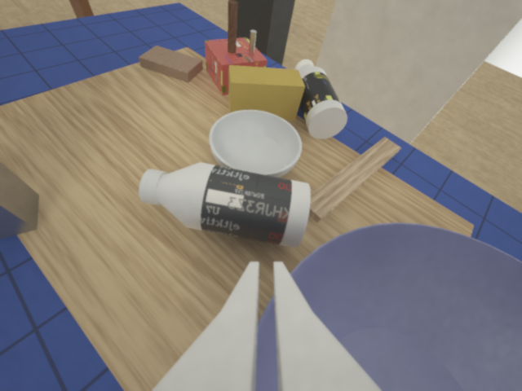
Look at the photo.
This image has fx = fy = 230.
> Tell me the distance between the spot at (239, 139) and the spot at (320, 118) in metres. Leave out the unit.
0.103
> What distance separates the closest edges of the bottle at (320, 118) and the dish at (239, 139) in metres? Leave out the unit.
0.028
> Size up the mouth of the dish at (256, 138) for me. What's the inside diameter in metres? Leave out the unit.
0.096
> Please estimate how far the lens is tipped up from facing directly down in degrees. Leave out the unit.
35
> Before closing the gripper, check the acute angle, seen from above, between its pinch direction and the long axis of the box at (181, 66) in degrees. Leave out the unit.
19
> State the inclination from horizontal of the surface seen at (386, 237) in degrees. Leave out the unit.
74
